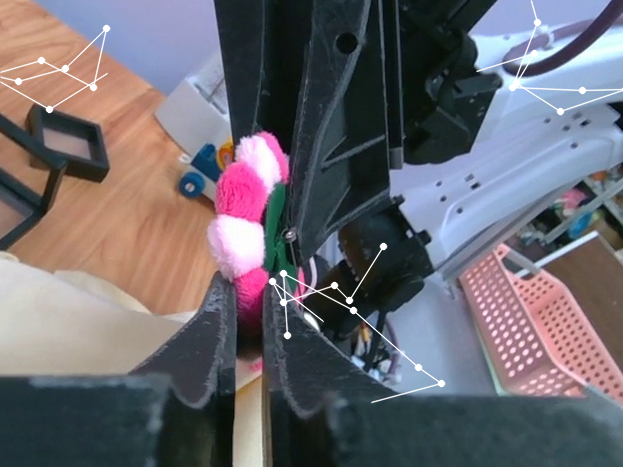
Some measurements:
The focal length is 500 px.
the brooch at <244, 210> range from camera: 13cm
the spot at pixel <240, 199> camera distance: 13cm
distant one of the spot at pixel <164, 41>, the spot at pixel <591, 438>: the spot at pixel <164, 41>
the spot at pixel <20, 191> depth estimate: 38cm
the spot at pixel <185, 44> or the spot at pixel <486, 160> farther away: the spot at pixel <185, 44>
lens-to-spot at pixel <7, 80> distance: 47cm
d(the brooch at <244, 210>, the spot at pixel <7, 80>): 48cm
